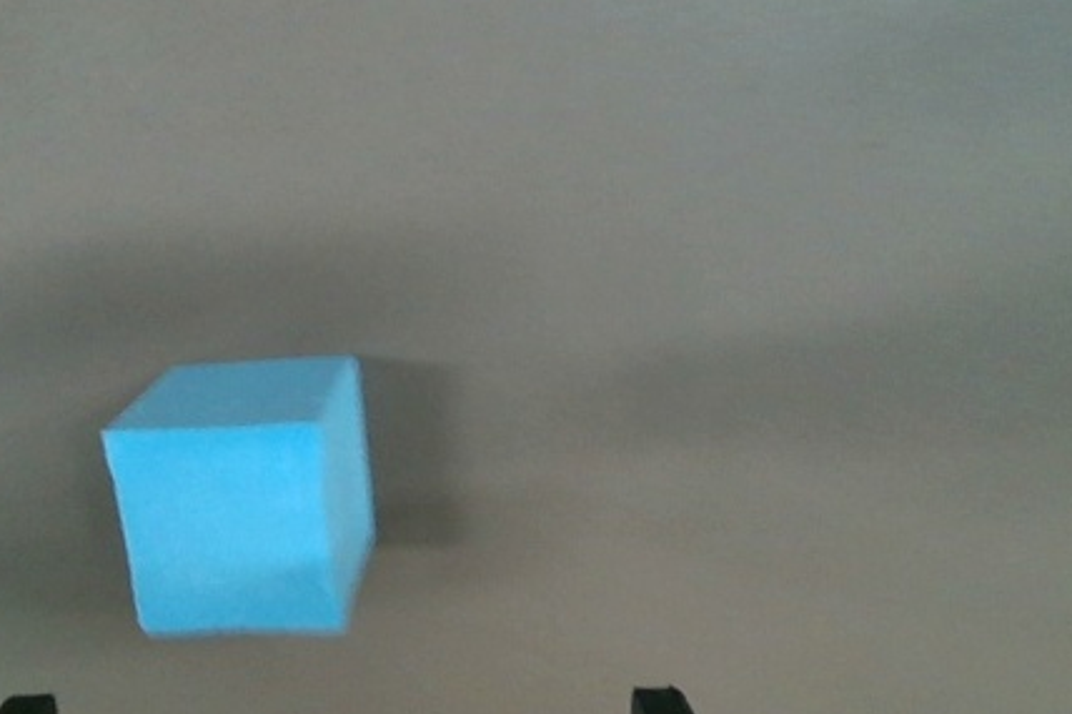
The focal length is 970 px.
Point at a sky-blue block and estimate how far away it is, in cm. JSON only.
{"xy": [236, 459], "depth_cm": 24.3}
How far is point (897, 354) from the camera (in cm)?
27.9
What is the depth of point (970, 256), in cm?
26.9
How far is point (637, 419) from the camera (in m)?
0.293
